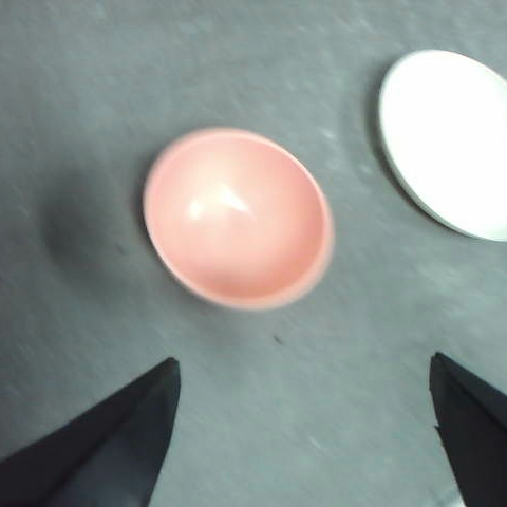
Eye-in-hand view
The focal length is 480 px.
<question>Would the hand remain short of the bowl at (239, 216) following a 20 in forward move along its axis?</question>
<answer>No.</answer>
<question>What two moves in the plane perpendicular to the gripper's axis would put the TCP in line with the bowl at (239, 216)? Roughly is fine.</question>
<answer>Left: 2 in, down: 1 in.</answer>
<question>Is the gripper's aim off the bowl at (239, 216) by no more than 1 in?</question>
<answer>No.</answer>
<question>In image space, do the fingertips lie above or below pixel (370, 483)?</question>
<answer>Above.</answer>
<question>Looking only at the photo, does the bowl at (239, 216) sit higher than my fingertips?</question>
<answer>Yes.</answer>
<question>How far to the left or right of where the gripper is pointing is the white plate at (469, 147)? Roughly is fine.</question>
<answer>Right: 6 in.</answer>
